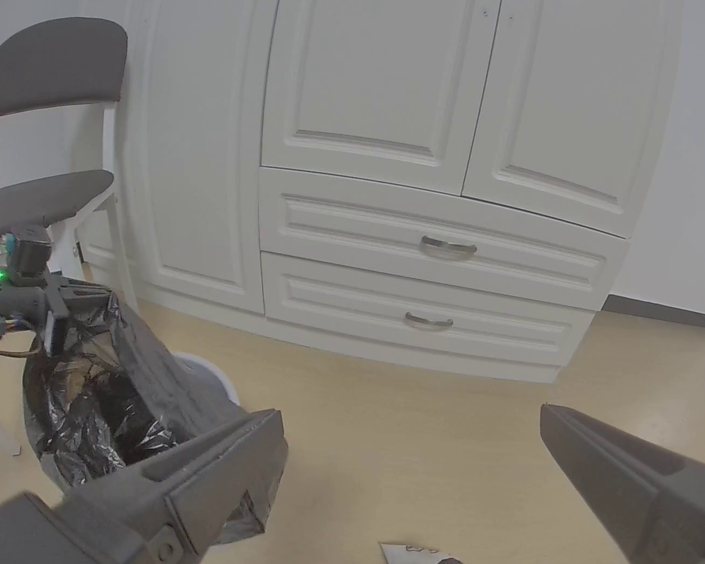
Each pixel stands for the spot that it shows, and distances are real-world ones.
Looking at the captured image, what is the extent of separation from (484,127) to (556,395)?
0.697 meters

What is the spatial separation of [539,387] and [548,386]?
3.5 centimetres

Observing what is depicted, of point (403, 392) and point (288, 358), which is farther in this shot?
point (288, 358)

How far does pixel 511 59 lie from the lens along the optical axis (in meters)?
0.346

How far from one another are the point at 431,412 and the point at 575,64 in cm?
76.2

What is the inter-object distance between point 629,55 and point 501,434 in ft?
2.721

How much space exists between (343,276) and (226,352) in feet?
1.230

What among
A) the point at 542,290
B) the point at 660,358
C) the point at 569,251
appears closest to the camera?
the point at 569,251

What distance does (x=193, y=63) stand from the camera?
0.470m

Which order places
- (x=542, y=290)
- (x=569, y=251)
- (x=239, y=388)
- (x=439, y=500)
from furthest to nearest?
(x=239, y=388) → (x=542, y=290) → (x=569, y=251) → (x=439, y=500)

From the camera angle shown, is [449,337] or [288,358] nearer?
[449,337]

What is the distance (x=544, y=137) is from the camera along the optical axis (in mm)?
389

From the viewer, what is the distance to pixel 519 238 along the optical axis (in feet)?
1.565

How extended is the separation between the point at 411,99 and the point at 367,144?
0.113m

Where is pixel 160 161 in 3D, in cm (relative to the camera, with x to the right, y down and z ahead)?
(-47.7, -28.1, 59.2)

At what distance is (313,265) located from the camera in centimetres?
61.8

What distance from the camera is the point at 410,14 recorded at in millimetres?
354

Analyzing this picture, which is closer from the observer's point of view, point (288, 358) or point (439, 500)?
point (439, 500)

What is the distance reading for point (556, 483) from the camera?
0.398 metres

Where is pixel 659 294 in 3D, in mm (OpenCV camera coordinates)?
(1519, 81, 888)

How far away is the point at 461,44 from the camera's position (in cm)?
35.8

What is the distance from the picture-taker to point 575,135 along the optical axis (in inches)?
14.50

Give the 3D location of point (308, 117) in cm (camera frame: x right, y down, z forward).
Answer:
(-9.1, -30.1, 48.0)
